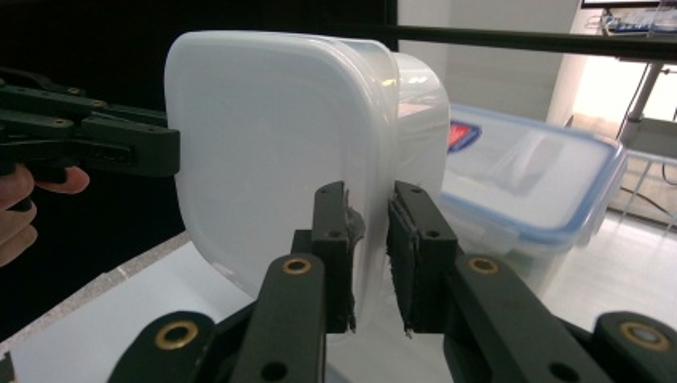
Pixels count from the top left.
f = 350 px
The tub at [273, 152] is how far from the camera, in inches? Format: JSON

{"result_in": 5.7}

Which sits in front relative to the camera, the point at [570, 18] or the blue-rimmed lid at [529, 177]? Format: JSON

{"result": "blue-rimmed lid at [529, 177]"}

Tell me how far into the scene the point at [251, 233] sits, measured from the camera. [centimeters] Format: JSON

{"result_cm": 17.3}

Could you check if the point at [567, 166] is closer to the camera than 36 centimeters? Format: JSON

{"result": true}

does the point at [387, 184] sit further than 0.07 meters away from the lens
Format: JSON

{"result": true}

